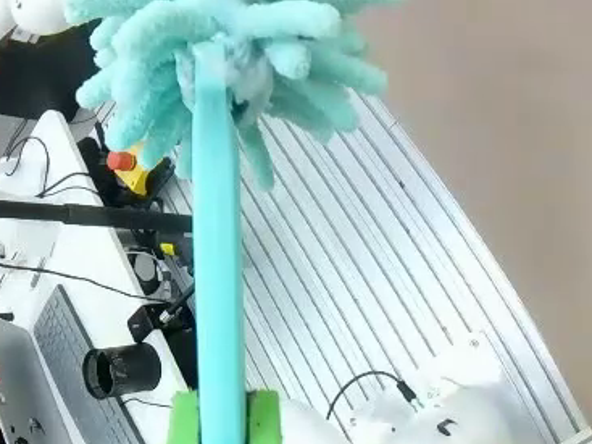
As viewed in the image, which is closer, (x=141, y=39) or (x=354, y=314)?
(x=141, y=39)

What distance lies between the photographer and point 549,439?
0.52 meters

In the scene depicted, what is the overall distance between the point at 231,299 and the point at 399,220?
0.56m

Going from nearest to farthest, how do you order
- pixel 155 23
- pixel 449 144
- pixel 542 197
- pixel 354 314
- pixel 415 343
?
1. pixel 155 23
2. pixel 542 197
3. pixel 449 144
4. pixel 415 343
5. pixel 354 314

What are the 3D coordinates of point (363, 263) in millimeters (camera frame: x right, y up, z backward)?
(98, -59, -835)

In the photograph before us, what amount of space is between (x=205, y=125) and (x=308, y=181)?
0.77 metres

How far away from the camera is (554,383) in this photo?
0.53m

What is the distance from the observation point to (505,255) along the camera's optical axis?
580 mm

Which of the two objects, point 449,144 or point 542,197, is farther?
point 449,144

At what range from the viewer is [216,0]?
0.417 ft

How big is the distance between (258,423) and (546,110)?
0.55 m

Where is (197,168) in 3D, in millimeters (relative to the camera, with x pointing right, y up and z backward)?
(-21, 12, -123)

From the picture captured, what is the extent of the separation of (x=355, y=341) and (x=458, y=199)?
0.29 meters

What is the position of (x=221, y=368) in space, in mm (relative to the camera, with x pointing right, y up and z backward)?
(-15, -31, -118)

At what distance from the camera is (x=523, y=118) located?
587mm

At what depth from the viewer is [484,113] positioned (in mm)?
613

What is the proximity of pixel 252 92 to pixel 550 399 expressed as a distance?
20.35 inches

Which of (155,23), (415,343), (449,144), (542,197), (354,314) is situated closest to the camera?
(155,23)

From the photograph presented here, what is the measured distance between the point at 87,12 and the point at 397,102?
1.897 ft

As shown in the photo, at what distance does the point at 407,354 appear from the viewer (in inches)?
29.69

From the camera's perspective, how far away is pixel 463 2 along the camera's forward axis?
25.22 inches

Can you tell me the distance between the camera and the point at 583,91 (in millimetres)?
550
